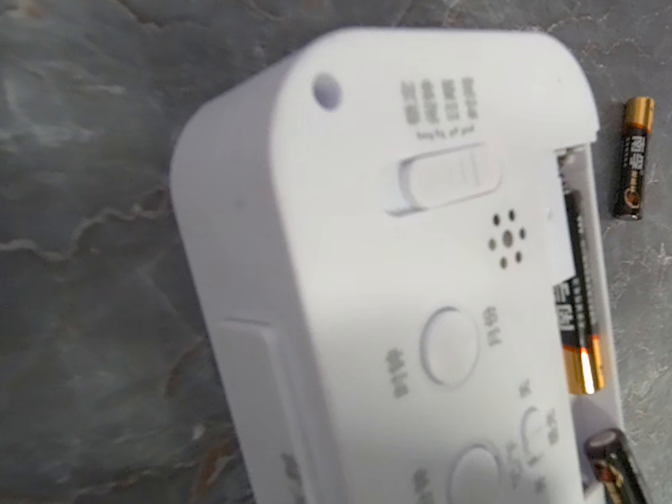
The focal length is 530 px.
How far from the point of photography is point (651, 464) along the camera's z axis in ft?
0.653

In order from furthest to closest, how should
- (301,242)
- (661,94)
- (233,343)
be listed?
(661,94)
(233,343)
(301,242)

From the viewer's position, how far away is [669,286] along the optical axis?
210mm

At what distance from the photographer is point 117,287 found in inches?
4.06

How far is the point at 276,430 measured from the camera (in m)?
0.083

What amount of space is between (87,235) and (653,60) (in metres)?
0.213

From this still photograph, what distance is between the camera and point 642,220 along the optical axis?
0.652ft

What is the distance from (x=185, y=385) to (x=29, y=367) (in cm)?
2.4

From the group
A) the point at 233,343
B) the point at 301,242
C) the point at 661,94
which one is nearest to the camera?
the point at 301,242

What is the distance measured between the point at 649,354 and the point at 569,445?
5.27 inches

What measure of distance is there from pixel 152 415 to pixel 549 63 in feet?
0.312

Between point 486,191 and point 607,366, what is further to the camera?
point 607,366

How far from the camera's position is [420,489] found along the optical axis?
0.254 ft

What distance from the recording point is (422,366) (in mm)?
78

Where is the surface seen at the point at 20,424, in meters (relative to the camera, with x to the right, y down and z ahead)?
(-0.049, 0.027, 0.095)

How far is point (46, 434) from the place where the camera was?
0.318 feet

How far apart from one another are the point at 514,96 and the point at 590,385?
56 mm

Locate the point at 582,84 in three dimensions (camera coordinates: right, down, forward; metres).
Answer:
(0.049, -0.031, 0.101)

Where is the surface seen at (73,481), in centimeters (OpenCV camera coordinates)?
(-4.4, 3.7, 9.8)

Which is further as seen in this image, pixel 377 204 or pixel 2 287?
pixel 2 287

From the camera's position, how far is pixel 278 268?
7.3cm

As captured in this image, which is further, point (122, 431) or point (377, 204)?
point (122, 431)
